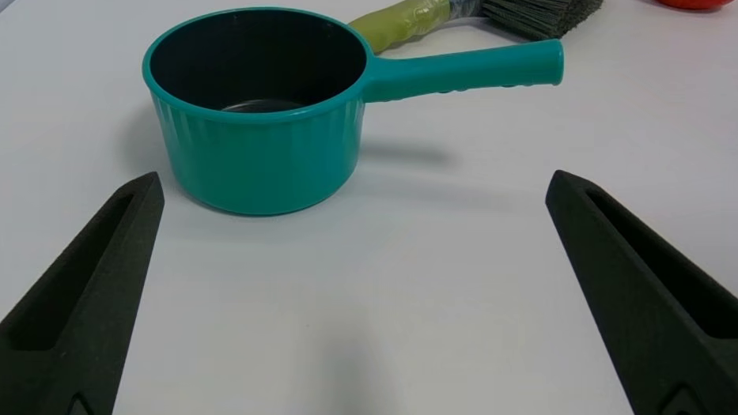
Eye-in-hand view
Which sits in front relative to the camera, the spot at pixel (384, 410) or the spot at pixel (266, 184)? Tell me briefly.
the spot at pixel (384, 410)

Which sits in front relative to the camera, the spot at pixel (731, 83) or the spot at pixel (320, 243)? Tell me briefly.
the spot at pixel (320, 243)

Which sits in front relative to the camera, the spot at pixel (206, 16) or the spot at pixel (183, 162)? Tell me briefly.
the spot at pixel (183, 162)

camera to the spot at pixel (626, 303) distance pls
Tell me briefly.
3.8 inches or so.

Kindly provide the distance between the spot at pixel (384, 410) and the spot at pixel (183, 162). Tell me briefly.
Estimated: 5.7 inches.

